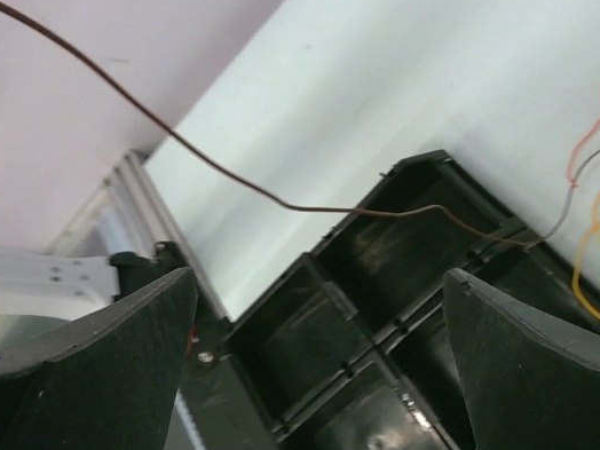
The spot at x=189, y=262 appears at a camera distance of 655 mm.
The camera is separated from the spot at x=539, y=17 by 476 mm.
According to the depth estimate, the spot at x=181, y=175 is 714 mm from the camera.
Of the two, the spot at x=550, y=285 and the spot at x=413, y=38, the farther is the spot at x=413, y=38.
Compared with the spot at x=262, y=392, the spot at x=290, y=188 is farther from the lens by 79 mm.
